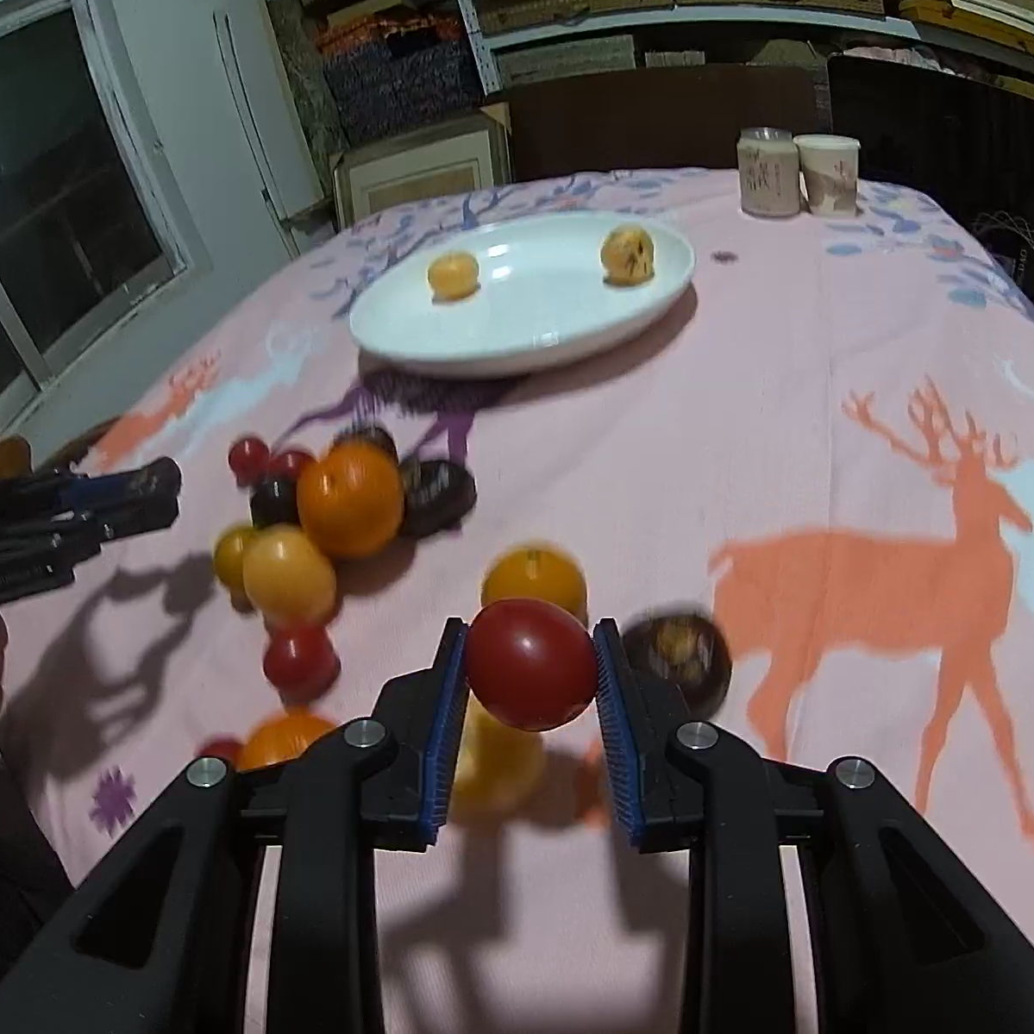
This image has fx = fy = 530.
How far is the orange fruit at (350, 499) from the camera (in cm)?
22.4
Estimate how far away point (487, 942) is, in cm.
11.8
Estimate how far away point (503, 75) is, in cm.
115.6
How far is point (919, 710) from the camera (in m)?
0.136
